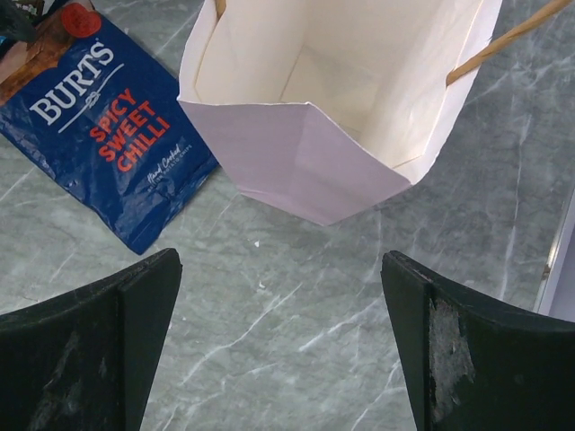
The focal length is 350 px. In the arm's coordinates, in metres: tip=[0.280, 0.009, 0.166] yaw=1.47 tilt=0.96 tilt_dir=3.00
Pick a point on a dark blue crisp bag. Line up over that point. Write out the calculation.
Dark blue crisp bag: pixel (91, 109)
Going straight down, the gripper lands at: (279, 247)
Offset right in the picture ≈ -0.157 m
Offset up in the picture ≈ 0.113 m
Picture right, in the arm's axes = (cos(yaw), sin(yaw)) = (cos(1.47), sin(1.47)) = (0.101, 0.995)
Picture up, in the arm's axes = (-sin(yaw), cos(yaw)) = (-0.995, 0.101)
Move = offset right * picture right + offset up * picture up = -0.157 * (0.101, 0.995) + 0.113 * (-0.995, 0.101) = (-0.128, -0.145) m
Goal = tip + move = (0.280, 0.009) + (-0.128, -0.145) = (0.152, -0.136) m
Distance to move = sqrt((-0.128)^2 + (-0.145)^2) = 0.193 m
Lined up already (within 0.02 m)? 0.193 >= 0.02, so no
